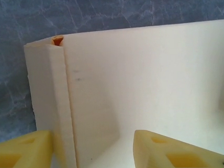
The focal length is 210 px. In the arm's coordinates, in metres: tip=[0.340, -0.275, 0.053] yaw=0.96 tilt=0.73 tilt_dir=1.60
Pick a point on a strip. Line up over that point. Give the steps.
Strip: at (62, 110)
Where the gripper would land: (92, 139)
Error right in the image: about -0.015 m
Error up in the image: about 0.016 m
Image right, in the arm's axes = (cos(yaw), sin(yaw)) = (cos(0.96), sin(0.96)) = (0.574, 0.819)
Image up, in the arm's axes = (-sin(yaw), cos(yaw)) = (-0.819, 0.574)
Move = error right * image right + error up * image up = -0.015 * (0.574, 0.819) + 0.016 * (-0.819, 0.574) = (-0.022, -0.003) m
Goal = tip + move = (0.340, -0.275) + (-0.022, -0.003) = (0.318, -0.278) m
Distance to move = sqrt((-0.022)^2 + (-0.003)^2) = 0.022 m
Lined up before the move (within 0.02 m)? 0.022 >= 0.02, so no
